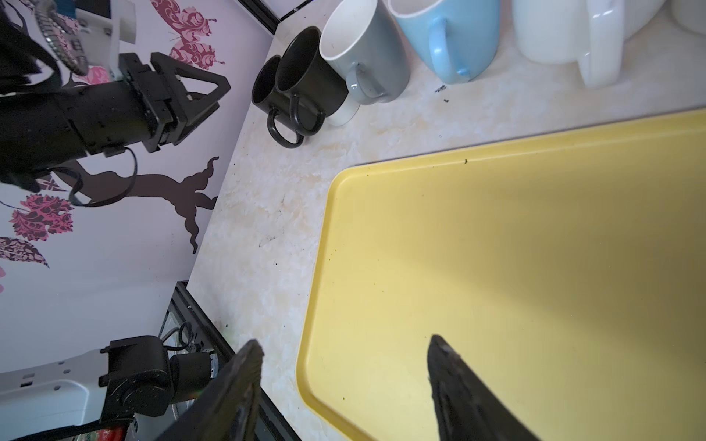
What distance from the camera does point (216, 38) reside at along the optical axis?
61.1 cm

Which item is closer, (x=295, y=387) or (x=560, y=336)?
(x=560, y=336)

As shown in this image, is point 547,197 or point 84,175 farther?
point 84,175

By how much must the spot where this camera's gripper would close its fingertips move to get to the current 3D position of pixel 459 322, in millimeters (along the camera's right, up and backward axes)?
(99, -38, -117)

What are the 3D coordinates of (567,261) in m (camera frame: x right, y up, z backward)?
(0.162, -0.033, -0.179)

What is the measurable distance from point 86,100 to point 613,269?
0.45m

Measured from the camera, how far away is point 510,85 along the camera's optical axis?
0.24 metres

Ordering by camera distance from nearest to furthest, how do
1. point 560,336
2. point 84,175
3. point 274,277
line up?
point 560,336
point 274,277
point 84,175

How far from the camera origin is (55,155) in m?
0.22

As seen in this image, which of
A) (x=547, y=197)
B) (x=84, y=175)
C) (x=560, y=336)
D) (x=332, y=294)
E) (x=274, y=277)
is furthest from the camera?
(x=84, y=175)

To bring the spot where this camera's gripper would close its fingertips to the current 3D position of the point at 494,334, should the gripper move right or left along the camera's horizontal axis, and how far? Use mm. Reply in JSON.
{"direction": "right", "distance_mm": 118}

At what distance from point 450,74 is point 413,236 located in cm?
14.3

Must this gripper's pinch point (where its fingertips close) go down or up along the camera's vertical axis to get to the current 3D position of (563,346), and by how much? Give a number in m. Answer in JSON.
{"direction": "down", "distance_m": 0.035}

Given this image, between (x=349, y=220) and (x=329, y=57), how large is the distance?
7.04 inches

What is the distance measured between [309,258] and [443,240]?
0.19m

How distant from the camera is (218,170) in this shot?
66.6 centimetres

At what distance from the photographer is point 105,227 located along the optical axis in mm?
548

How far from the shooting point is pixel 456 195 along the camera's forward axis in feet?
0.80

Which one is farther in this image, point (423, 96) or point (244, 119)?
point (244, 119)

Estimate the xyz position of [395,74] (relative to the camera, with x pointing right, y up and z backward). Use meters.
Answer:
(0.062, 0.154, -0.297)

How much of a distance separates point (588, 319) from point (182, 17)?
81.7cm

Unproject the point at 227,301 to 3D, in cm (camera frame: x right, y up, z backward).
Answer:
(-22.3, -15.9, -47.4)

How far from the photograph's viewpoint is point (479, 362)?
197 millimetres

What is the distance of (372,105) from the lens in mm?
359

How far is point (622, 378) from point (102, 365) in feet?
1.72

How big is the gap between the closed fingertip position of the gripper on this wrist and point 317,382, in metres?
0.24

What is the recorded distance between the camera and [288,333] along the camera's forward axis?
0.35m
